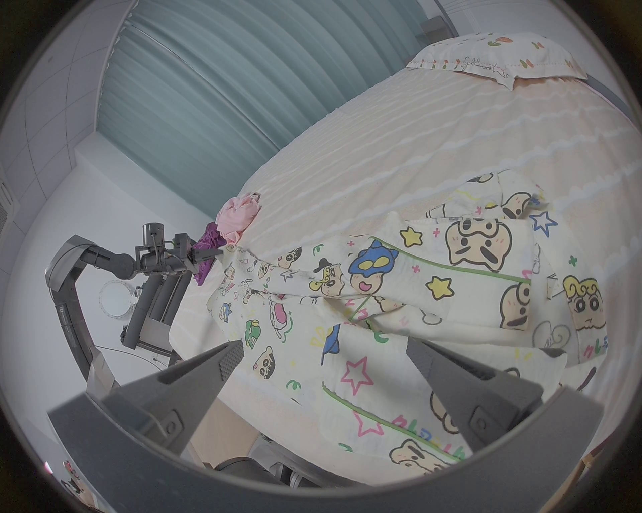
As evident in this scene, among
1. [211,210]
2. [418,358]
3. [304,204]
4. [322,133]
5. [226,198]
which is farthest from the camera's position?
[211,210]

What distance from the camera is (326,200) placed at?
32.1 centimetres

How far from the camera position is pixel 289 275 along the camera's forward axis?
0.223 m

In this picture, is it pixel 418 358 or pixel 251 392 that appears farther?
pixel 251 392

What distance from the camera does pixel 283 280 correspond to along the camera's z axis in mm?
225

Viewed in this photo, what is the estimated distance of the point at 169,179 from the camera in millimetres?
1738

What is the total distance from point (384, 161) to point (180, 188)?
2.700 metres

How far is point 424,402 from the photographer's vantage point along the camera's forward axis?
6.8 centimetres

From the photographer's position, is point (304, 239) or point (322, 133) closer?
point (304, 239)

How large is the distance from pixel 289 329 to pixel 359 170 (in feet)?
0.962

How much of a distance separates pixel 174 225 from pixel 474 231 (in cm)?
284.5

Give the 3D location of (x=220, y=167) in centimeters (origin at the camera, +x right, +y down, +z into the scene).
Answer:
(-113.3, -101.3, 164.7)

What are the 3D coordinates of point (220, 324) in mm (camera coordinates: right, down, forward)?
(-210, 143, 319)

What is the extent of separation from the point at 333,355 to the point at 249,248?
40.5 centimetres

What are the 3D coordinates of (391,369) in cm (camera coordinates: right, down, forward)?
(4.4, 6.9, 9.0)

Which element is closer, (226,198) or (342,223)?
(342,223)

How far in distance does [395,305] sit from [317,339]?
8.1 centimetres

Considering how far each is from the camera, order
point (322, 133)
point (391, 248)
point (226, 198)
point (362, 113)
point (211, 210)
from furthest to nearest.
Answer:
1. point (211, 210)
2. point (226, 198)
3. point (322, 133)
4. point (362, 113)
5. point (391, 248)

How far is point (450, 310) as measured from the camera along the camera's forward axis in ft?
0.358

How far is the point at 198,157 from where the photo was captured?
5.025ft

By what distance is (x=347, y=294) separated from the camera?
15.7 cm

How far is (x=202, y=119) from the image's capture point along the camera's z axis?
118.3 centimetres

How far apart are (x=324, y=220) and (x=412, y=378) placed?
0.252 metres
